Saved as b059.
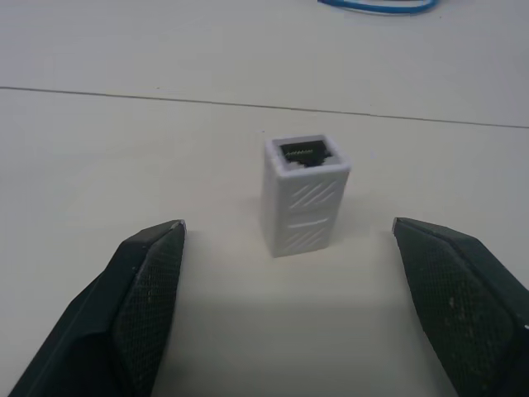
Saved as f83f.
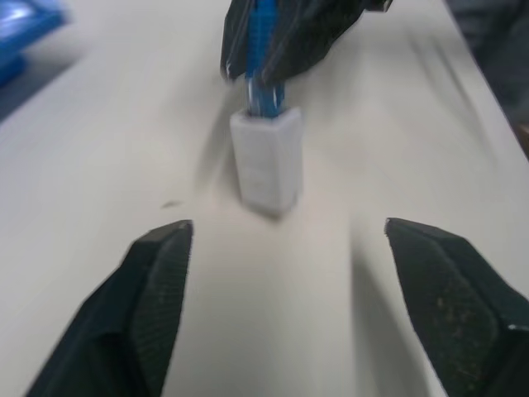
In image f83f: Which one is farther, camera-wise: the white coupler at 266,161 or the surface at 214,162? the surface at 214,162
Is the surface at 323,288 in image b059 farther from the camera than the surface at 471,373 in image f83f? yes
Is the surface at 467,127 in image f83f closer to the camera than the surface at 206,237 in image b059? no
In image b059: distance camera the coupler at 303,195 about 3.3 inches
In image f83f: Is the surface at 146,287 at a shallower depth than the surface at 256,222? yes
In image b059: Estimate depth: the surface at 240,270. about 3.8 inches
